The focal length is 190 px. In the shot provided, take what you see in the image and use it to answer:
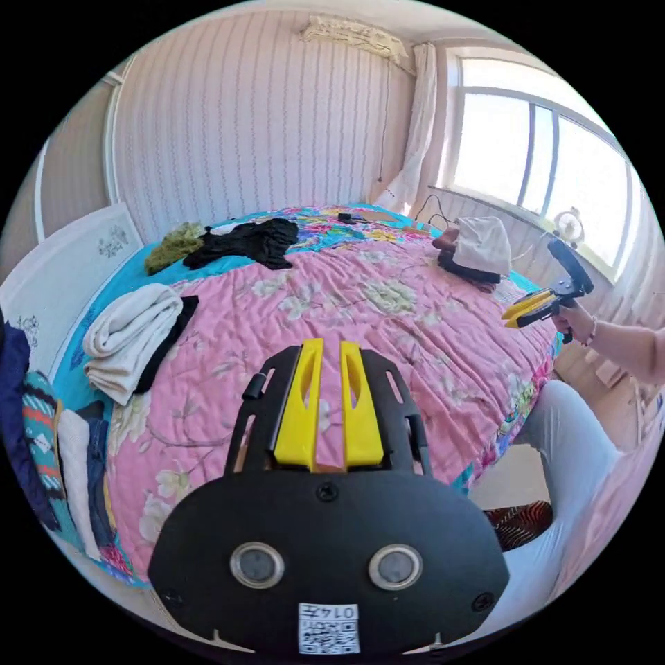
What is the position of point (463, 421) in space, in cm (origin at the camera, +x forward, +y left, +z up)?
(33.6, -26.8, -17.0)

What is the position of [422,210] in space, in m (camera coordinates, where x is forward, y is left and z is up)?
(1.941, -1.061, 1.591)

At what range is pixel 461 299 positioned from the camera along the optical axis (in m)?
0.64

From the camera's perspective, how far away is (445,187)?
65.52 inches

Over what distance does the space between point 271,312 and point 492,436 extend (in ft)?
2.14

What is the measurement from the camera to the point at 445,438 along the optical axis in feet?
1.05

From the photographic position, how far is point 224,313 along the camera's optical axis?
0.54 m

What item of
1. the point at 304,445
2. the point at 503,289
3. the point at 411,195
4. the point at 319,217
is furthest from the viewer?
the point at 411,195

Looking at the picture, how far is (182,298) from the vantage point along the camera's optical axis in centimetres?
54.0

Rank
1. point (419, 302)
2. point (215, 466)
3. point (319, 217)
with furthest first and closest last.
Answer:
point (319, 217) > point (419, 302) > point (215, 466)

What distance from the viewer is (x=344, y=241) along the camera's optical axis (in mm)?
998

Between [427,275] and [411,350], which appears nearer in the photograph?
[411,350]

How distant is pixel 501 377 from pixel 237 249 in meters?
1.21

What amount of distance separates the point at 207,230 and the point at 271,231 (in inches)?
24.38

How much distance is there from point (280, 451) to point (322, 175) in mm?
2349

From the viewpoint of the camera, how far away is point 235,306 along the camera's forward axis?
1.839ft

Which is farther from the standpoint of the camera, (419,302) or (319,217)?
(319,217)

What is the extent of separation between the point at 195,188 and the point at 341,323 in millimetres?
2029

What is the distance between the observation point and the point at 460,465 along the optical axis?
0.931 feet

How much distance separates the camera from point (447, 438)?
321 mm

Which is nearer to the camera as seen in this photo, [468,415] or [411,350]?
[468,415]

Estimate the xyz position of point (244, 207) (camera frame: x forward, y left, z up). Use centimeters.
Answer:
(155.7, 90.5, 132.4)

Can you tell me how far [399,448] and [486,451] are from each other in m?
0.44
